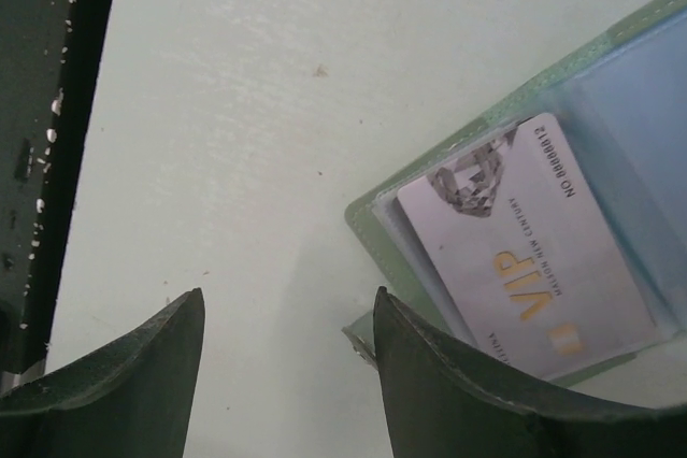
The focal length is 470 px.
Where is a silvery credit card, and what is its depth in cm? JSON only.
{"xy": [504, 216], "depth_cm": 16.5}
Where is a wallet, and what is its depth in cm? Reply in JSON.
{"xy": [641, 94], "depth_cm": 14.5}
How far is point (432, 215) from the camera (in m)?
0.17
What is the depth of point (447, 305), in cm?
18.0
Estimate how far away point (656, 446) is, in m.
0.04
